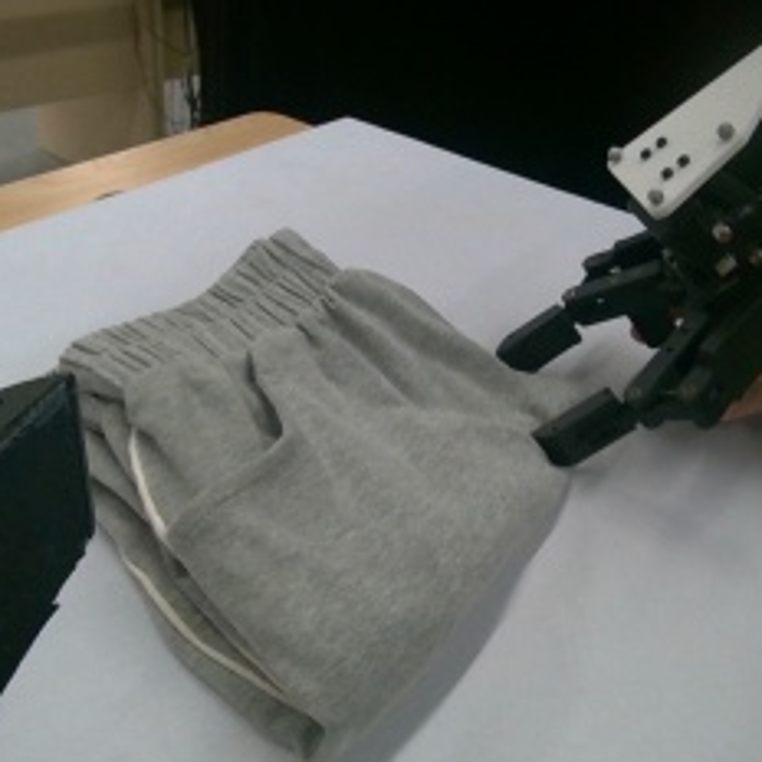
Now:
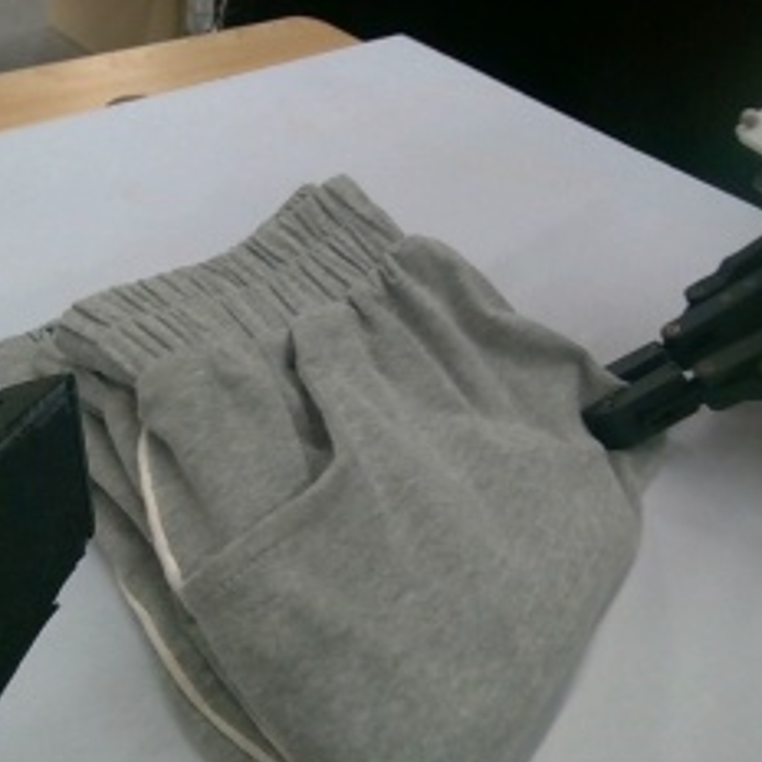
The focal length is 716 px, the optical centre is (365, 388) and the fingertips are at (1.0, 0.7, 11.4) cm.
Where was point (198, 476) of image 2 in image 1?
[174, 452]
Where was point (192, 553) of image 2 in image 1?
[173, 510]
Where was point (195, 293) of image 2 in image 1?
[169, 329]
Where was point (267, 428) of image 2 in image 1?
[229, 417]
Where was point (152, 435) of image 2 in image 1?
[140, 432]
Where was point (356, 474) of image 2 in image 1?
[305, 449]
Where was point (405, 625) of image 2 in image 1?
[347, 554]
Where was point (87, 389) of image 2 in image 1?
[86, 406]
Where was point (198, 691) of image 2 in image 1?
[190, 628]
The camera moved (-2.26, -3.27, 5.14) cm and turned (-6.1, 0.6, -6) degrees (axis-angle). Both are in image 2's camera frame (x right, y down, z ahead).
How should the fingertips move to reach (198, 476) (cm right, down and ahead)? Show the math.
Match in image 1: (174, 452)
Lens distortion: small
Corrected for the turn = (174, 452) rotated by (6.1, -0.6, 6) degrees = (165, 355)
Parallax in y = 355 - 476 = -121 px
Pixels from centre = 355 - 388 = -33 px
Depth = (focal length * move down - pixels from centre * move ahead) / parallax = (716 * (-3.27) - (-33) * 5.14) / (-121) = (-2341.32 - (-169.62)) / (-121) = -2171.7 / (-121) = 17.9 cm
Right of the camera = (x - centre x) * depth / focal length = (198 - 365) * 17.9 / 716 = -4.2 cm
Down from the camera = (y - centre y) * depth / focal length = (476 - 388) * 17.9 / 716 = 2.2 cm
From the fingertips = (right, down, depth) - fingertips = (-4.2, 2.2, 17.9) - (1.0, 0.7, 11.4) = (-5.2, 1.5, 6.5) cm
Is that point where the fingertips would close? no
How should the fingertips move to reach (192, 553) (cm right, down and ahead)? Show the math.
Match in image 1: (173, 510)
Lens distortion: small
Corrected for the turn = (173, 510) rotated by (6.1, -0.6, 6) degrees = (159, 412)
Parallax in y = 412 - 553 = -141 px
Pixels from centre = 412 - 388 = 24 px
Depth = (focal length * move down - pixels from centre * move ahead) / parallax = (716 * (-3.27) - 24 * 5.14) / (-141) = (-2341.32 - 123.36) / (-141) = -2464.68 / (-141) = 17.5 cm
Right of the camera = (x - centre x) * depth / focal length = (192 - 365) * 17.5 / 716 = -4.2 cm
Down from the camera = (y - centre y) * depth / focal length = (553 - 388) * 17.5 / 716 = 4.0 cm
From the fingertips = (right, down, depth) - fingertips = (-4.2, 4.0, 17.5) - (1.0, 0.7, 11.4) = (-5.2, 3.3, 6.1) cm
Is that point where the fingertips would close? no
